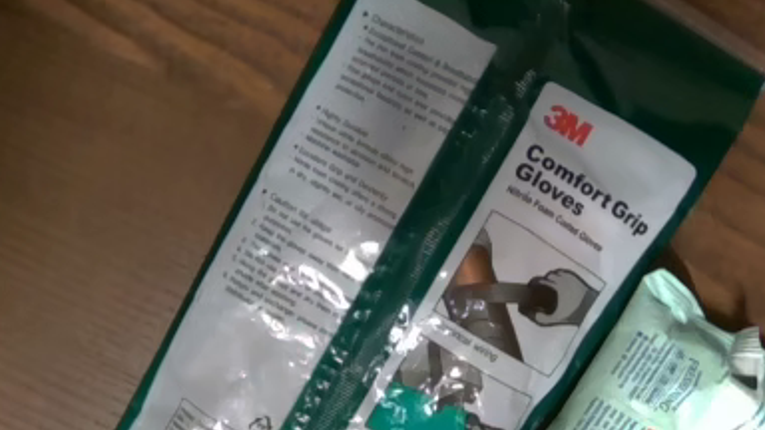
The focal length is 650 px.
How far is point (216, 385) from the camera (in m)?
0.230
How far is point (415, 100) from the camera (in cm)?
21.4
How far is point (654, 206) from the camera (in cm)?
21.7
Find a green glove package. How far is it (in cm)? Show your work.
Pixel: (512, 118)
Endpoints: (225, 226), (543, 420)
Span in pixels = sqrt((543 - 225)**2 + (420 - 226)**2) = 373 px
True span ~ 12.9 cm
Distance from the camera = focal length * true span / span in pixels = 650 * 12.9 / 373 = 22.5 cm
